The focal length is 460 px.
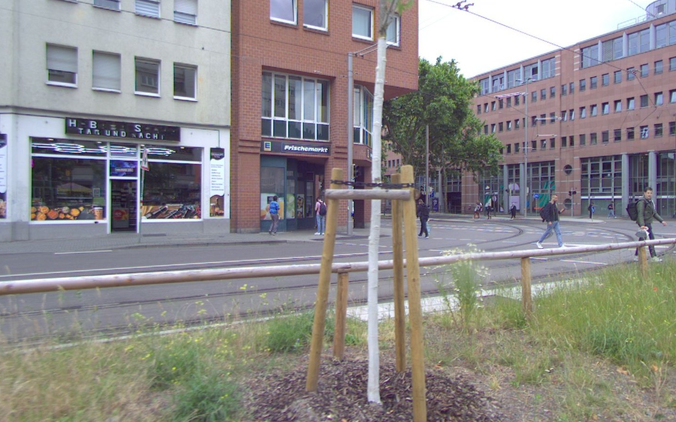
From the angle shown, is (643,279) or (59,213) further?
(59,213)

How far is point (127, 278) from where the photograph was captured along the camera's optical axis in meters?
8.73

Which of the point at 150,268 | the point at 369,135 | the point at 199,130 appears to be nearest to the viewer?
the point at 369,135

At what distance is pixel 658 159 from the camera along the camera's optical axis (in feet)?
168

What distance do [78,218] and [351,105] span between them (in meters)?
13.4

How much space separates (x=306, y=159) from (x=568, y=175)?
42.7 metres

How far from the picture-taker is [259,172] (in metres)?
24.9

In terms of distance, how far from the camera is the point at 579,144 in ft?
178

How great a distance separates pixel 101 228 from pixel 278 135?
27.3 ft

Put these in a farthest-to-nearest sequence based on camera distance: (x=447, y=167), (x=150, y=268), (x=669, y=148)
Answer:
(x=447, y=167), (x=669, y=148), (x=150, y=268)

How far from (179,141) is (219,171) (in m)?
1.99

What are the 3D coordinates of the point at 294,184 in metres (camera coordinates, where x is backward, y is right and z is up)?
(-23.26, -2.18, 1.30)

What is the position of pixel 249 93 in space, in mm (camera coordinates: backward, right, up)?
(-20272, -3904, 5007)

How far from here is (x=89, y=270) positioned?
9.63 m

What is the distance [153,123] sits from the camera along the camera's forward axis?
1843 cm

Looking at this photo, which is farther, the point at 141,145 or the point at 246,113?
the point at 246,113

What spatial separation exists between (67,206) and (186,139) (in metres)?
4.94

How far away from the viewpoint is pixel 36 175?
20.2 m

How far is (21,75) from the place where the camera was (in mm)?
16252

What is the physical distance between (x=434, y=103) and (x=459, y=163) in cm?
2123

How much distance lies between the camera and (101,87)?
57.3ft

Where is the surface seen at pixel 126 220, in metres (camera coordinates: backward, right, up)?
(-21.64, -9.80, -0.39)

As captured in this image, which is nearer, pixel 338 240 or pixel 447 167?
pixel 338 240
